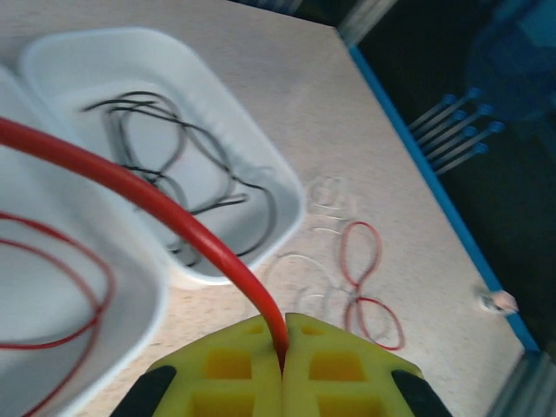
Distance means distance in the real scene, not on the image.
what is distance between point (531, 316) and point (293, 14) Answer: Roughly 0.704 metres in a straight line.
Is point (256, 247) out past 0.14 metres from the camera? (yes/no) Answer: yes
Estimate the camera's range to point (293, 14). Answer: About 0.636 metres from the camera.
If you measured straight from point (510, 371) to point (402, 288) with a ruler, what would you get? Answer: My estimate is 0.233 metres.
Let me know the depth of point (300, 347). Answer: I'd say 0.071 metres.
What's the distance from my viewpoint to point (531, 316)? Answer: Point (531, 316) sits about 0.598 metres away.
